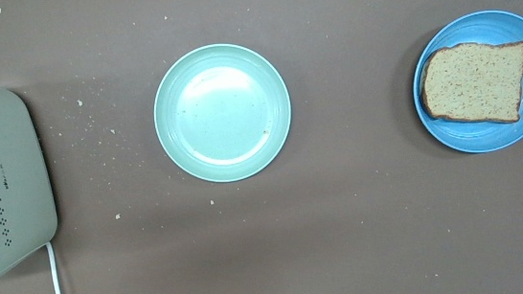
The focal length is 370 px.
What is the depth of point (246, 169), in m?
0.558
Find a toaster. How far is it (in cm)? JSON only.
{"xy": [1, 174], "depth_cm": 45.0}
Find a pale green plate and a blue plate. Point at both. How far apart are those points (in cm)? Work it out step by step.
Pale green plate: pixel (222, 112), depth ≈ 55.4 cm
Blue plate: pixel (477, 144), depth ≈ 54.9 cm
Difference in the image plane ≈ 38.3 cm
Depth difference = 55.4 - 54.9 = 0.5 cm
Total distance = √(difference in the image plane² + depth difference²) = √(38.3² + 0.5²) = 38.3 cm
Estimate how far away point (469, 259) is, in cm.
58.5
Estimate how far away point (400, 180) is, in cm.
56.8
